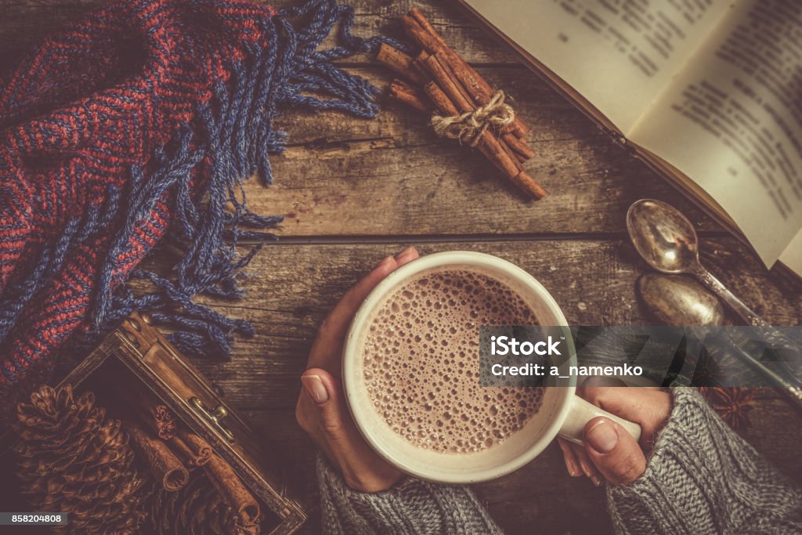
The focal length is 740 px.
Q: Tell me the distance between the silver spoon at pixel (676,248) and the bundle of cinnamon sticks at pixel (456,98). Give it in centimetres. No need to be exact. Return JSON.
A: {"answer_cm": 13}
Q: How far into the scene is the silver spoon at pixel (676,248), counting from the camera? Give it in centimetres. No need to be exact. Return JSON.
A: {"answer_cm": 37}
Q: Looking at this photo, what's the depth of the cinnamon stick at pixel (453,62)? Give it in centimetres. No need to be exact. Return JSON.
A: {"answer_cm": 36}
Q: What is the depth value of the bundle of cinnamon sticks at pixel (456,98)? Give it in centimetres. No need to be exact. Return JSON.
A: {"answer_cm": 36}
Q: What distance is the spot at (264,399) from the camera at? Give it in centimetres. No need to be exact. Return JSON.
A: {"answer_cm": 38}
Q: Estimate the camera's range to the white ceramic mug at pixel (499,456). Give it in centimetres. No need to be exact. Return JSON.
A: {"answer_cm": 32}
